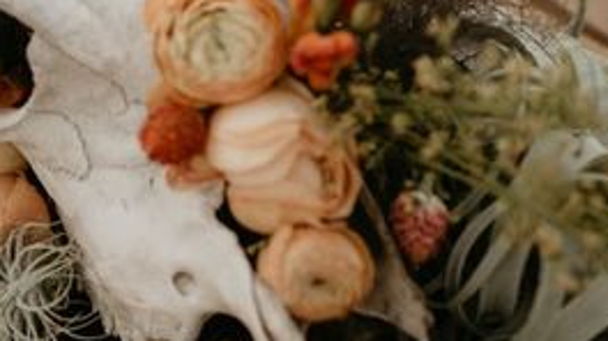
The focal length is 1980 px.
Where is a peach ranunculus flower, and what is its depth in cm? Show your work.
Position in the image: (282, 162)
Edges: (215, 109), (348, 215)
Apparent size = sqrt((348 - 215)^2 + (215 - 109)^2) = 170 px
Actual size ≈ 6.1 cm
Depth = focal length * actual size / apparent size = 1980 * 6.1 / 170 = 71.0 cm
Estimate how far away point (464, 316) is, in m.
0.760
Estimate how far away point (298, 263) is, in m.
0.708
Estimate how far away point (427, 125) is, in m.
0.731
